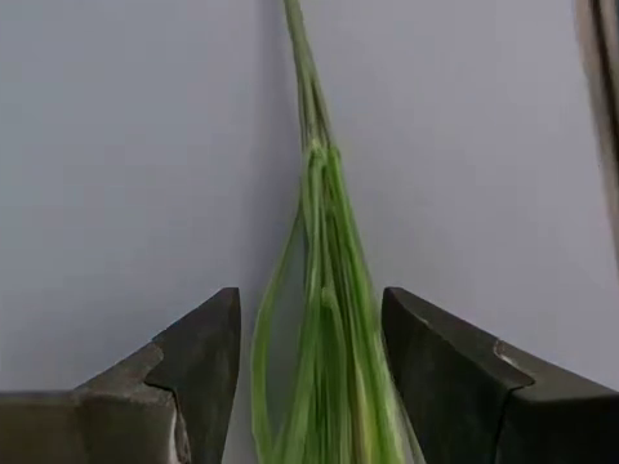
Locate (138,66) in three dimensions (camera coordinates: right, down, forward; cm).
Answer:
(-5.7, -5.5, 13.5)

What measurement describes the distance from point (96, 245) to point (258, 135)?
0.065 meters

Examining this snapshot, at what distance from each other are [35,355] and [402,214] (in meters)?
0.133

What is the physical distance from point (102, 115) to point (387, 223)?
0.106m

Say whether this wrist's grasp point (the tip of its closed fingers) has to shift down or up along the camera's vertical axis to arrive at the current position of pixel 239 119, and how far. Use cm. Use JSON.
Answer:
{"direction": "up", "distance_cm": 5.9}

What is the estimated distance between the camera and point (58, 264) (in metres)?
0.123

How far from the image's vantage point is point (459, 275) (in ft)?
0.544

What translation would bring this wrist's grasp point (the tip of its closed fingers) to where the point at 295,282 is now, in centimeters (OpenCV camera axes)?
(-0.5, -0.3, 3.4)

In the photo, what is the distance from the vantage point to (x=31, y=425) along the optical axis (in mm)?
34

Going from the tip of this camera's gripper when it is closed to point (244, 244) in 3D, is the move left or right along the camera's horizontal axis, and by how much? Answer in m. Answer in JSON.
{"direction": "left", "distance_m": 0.023}

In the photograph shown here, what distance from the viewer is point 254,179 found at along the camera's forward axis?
0.472ft

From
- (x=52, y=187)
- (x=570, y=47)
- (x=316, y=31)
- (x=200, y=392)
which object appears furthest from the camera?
(x=570, y=47)

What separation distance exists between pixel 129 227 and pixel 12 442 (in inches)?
4.08

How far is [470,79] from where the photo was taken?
17.3cm

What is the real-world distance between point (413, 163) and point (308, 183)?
0.047 m

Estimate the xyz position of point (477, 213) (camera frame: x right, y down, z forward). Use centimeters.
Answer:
(6.6, -0.7, 17.0)

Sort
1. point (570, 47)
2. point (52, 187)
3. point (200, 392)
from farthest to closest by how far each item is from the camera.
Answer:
point (570, 47), point (52, 187), point (200, 392)

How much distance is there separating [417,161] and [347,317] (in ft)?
0.224

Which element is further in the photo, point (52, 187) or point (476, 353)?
point (52, 187)

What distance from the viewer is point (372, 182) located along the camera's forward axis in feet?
0.516

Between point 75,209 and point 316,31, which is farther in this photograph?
point 316,31

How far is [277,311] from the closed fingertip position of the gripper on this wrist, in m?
0.034

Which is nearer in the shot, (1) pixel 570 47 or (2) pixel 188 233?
(2) pixel 188 233

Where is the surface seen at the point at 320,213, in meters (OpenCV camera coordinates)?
(0.003, -0.006, 0.139)

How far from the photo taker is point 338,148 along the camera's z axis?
0.154 m

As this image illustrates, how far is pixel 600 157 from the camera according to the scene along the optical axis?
7.50 inches

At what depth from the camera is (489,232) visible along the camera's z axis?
0.561 feet
